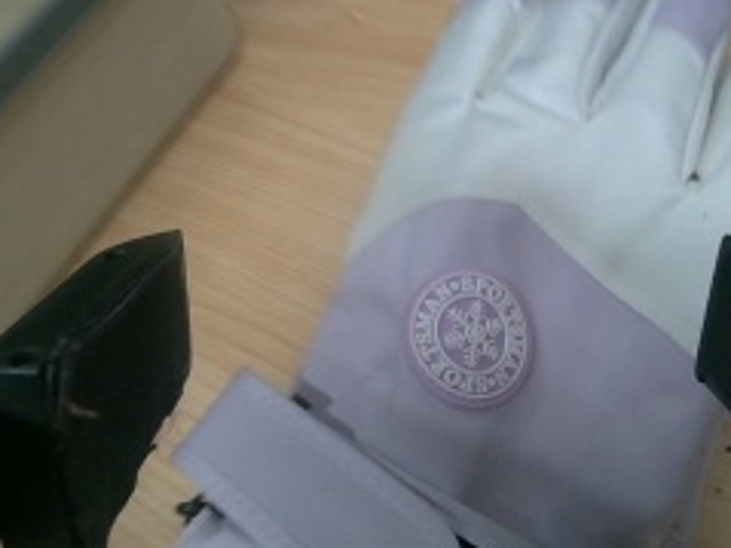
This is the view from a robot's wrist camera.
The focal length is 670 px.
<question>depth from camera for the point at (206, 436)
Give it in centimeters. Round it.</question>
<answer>Roughly 15 centimeters</answer>
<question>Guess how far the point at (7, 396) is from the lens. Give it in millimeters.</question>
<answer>Roughly 63 millimeters</answer>
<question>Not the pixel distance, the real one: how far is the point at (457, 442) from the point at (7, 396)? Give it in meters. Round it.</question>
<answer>Roughly 0.10 meters</answer>
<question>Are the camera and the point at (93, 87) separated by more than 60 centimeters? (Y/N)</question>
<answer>N</answer>
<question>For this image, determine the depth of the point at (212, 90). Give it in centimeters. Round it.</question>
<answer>Roughly 32 centimeters</answer>
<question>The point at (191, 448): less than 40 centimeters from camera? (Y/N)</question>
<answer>Y</answer>
